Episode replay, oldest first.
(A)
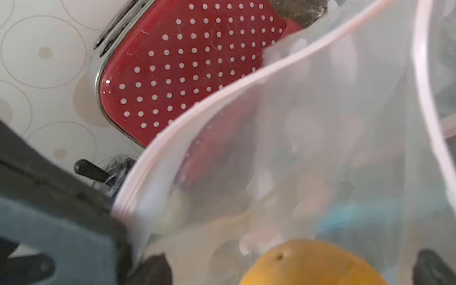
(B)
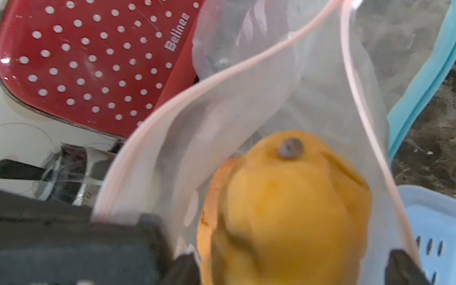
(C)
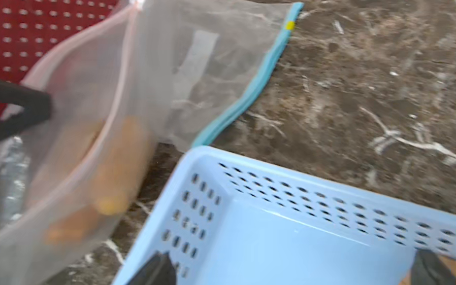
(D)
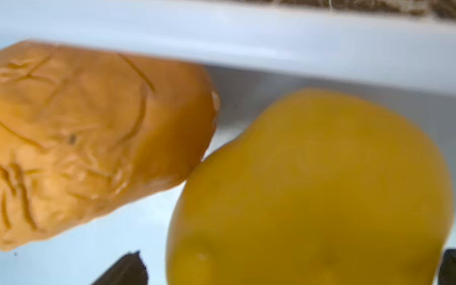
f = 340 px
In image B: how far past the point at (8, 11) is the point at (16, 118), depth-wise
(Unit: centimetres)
21.0 cm

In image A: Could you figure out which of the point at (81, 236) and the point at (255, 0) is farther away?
The point at (255, 0)

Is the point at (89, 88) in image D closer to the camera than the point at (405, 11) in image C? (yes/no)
Yes

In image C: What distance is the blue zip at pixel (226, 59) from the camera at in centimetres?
45.4 cm

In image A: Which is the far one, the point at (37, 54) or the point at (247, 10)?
The point at (37, 54)

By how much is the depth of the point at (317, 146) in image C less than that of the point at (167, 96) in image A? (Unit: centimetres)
8.5 cm

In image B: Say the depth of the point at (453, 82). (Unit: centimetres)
20.1 cm

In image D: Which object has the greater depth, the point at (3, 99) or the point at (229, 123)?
The point at (229, 123)

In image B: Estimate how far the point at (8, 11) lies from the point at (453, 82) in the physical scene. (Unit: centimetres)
37.1 cm

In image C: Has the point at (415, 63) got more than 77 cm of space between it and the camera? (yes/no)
No

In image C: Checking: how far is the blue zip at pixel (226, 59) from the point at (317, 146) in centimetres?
17.6 cm

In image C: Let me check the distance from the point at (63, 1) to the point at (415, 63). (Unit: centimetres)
46.5 cm

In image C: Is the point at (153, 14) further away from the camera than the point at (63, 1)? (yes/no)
No

